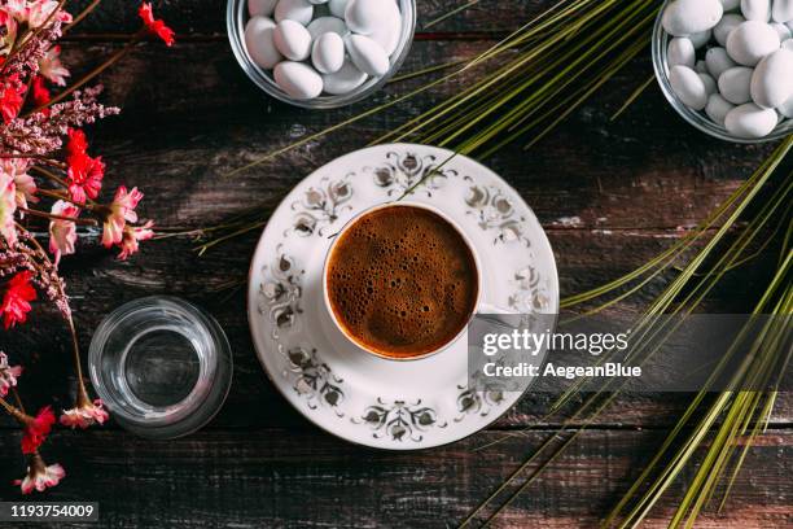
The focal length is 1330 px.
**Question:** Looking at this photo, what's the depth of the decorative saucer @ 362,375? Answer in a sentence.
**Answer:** The decorative saucer @ 362,375 appears at a camera distance of 54 centimetres.

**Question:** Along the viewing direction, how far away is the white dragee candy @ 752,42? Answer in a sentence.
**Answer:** The z-distance from the camera to the white dragee candy @ 752,42 is 53 centimetres.

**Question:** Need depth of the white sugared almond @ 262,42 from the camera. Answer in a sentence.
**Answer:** Along the camera's viewing axis, the white sugared almond @ 262,42 is 55 centimetres out.

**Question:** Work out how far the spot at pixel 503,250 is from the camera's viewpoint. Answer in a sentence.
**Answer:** Relative to the camera, the spot at pixel 503,250 sits at a depth of 55 centimetres.

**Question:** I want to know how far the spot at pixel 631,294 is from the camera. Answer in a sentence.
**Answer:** The distance from the camera to the spot at pixel 631,294 comes out to 57 centimetres.

